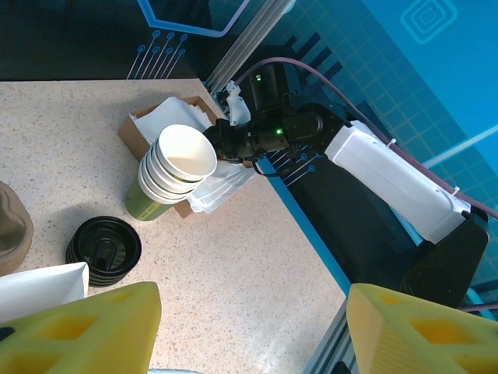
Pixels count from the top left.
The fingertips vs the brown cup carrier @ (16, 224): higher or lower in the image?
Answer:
Lower
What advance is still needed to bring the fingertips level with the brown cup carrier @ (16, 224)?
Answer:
0.198 m
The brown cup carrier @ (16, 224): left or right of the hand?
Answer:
Left
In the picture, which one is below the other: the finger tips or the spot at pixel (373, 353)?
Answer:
The spot at pixel (373, 353)
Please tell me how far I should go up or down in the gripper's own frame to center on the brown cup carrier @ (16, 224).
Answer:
Down: 0.111 m
